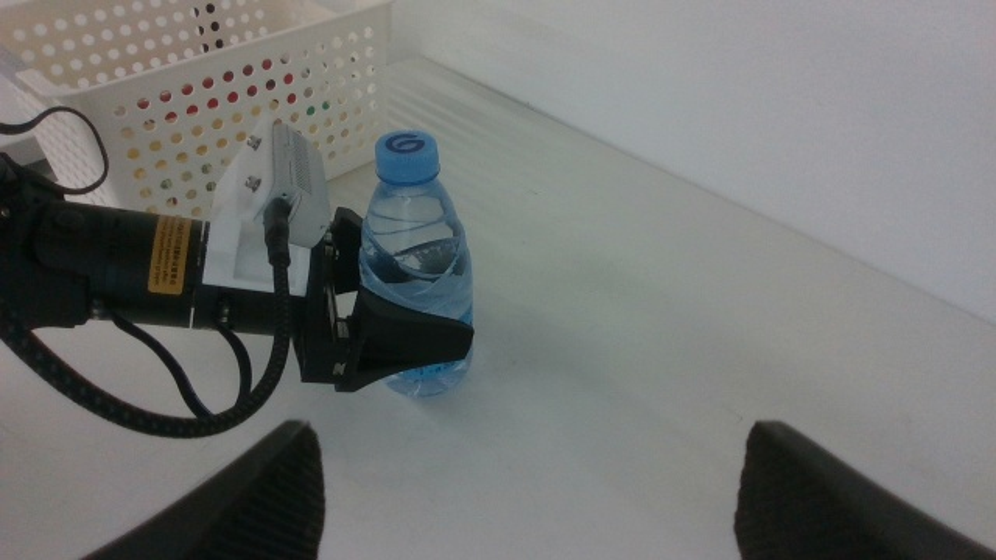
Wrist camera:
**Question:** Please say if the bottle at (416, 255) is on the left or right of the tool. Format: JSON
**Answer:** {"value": "left"}

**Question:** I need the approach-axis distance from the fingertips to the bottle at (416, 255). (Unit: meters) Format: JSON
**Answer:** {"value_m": 0.246}

